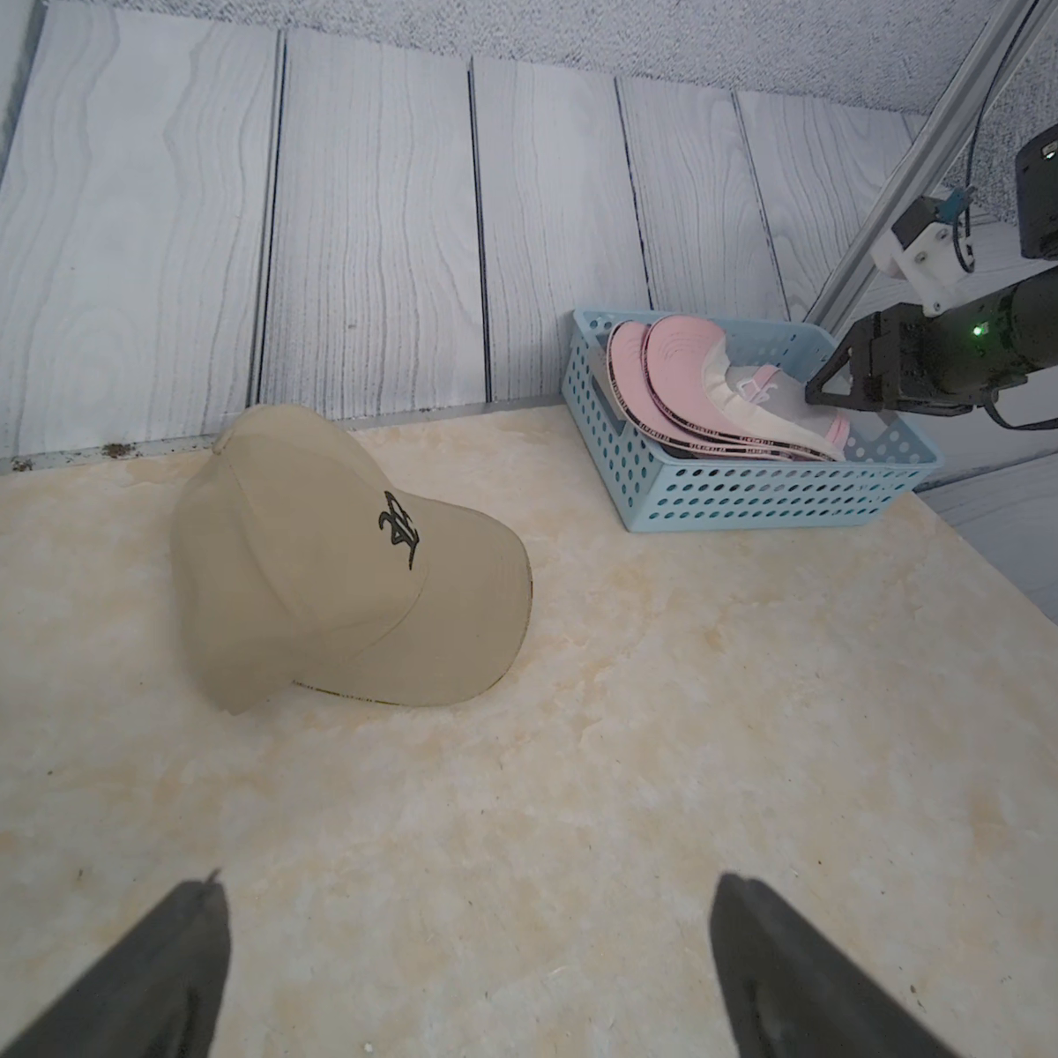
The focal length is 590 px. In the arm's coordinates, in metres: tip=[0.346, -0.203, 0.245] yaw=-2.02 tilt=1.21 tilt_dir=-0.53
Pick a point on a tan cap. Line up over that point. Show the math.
Tan cap: at (346, 568)
Spot straight below the gripper: (349, 1047)
Offset right in the picture ≈ -0.028 m
Offset up in the picture ≈ 0.192 m
Picture right, in the arm's axes = (cos(yaw), sin(yaw)) = (cos(-2.02), sin(-2.02)) = (-0.434, -0.901)
Picture up, in the arm's axes = (-sin(yaw), cos(yaw)) = (0.901, -0.434)
Move = offset right · picture right + offset up · picture up = -0.028 · (-0.434, -0.901) + 0.192 · (0.901, -0.434) = (0.185, -0.058) m
Target = tip + move = (0.346, -0.203) + (0.185, -0.058) = (0.531, -0.261) m
Length of the move = √(0.185² + (-0.058)²) = 0.194 m
Already lined up (within 0.02 m)? 0.194 ≥ 0.02, so no
